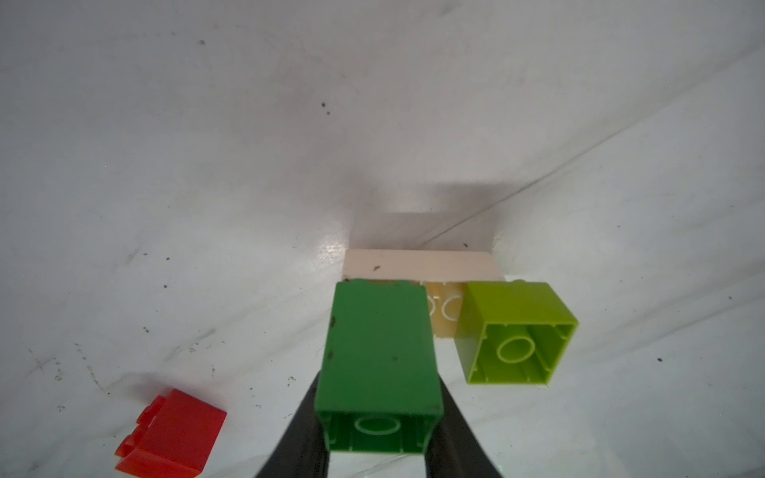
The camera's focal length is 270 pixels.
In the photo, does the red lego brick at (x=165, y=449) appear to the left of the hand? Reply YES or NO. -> YES.
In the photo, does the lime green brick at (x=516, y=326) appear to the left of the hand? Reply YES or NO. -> NO.
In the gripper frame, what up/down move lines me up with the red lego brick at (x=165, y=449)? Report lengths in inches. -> Down 3.3 inches.
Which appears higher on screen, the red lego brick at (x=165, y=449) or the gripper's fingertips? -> The gripper's fingertips.
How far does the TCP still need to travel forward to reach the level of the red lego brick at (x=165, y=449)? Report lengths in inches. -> 0.9 inches.
